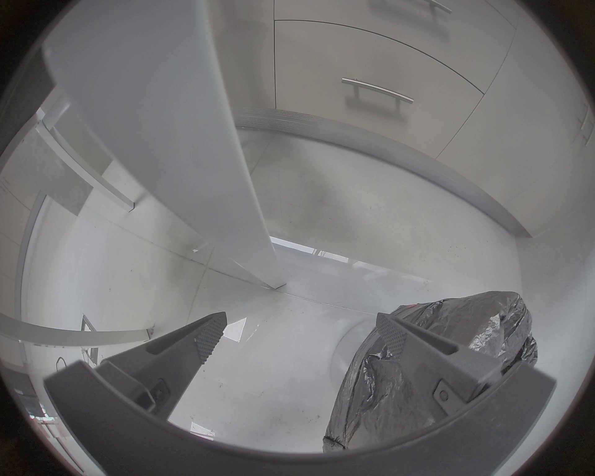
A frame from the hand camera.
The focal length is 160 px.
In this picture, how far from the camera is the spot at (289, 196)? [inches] 15.0
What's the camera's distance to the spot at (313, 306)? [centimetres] 28.8
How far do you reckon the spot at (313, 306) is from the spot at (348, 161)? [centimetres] 40.7
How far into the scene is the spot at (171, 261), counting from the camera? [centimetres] 30.1
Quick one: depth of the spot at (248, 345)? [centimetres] 25.3
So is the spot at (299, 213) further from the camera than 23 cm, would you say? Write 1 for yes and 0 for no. 1
